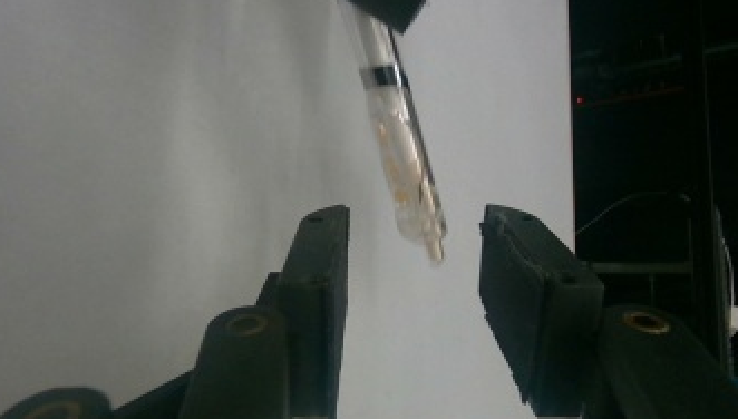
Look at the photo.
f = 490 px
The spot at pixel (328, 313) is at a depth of 6.9 cm.
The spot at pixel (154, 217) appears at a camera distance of 11.6 cm.
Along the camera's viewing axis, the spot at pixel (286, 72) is 15.8 cm out.
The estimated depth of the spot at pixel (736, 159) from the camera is 175.4 cm.
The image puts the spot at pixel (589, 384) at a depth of 7.4 cm.
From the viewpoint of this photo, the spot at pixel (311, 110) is 16.6 cm away.
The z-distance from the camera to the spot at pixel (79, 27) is 10.6 cm.
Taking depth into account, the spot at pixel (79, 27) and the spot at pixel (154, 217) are 4.5 cm apart.
